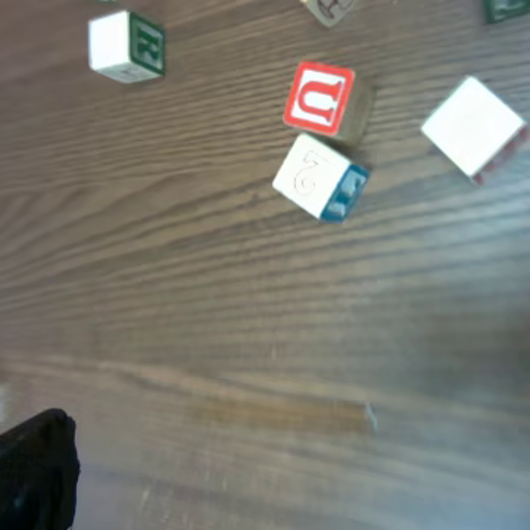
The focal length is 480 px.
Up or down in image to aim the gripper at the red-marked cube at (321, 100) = up
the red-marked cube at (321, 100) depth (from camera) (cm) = 21.8
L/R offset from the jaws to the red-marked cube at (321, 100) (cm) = left by 0.3
